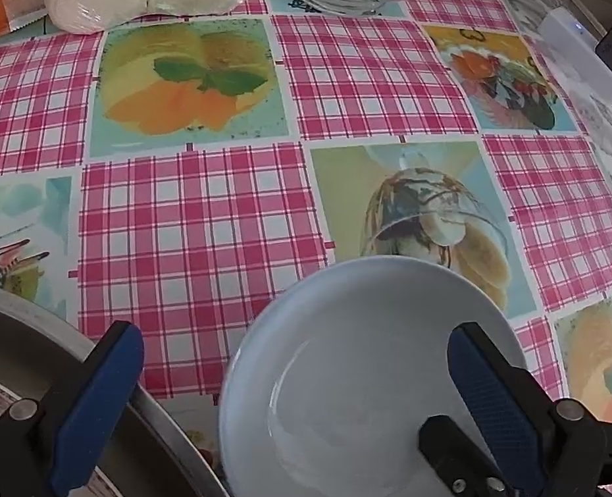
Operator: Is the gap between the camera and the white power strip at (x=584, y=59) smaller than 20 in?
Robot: yes
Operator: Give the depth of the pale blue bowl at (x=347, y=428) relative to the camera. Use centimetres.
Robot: 14.7
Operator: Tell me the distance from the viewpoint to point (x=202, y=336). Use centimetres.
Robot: 17.5
